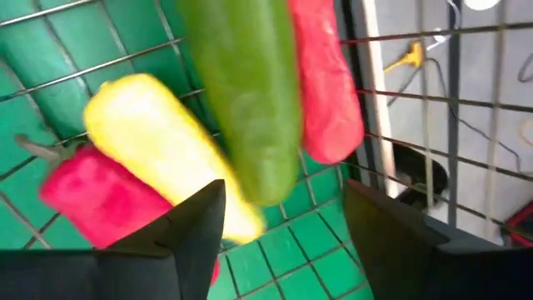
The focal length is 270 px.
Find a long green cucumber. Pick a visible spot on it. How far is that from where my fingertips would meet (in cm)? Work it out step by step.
Where the fingertips would meet: at (292, 194), depth ≈ 10.9 cm
Long green cucumber: at (246, 92), depth ≈ 12.8 cm
Ahead = object depth - fingertip depth = 12.8 - 10.9 = 1.9 cm
Right of the fingertips ≈ -2.0 cm
Down from the fingertips ≈ -4.5 cm
Total distance = √(ahead² + right² + down²) = √(1.9² + (-2.0)² + (-4.5)²) = 5.3 cm
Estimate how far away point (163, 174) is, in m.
0.131
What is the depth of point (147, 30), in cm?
14.2
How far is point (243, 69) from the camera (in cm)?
12.3
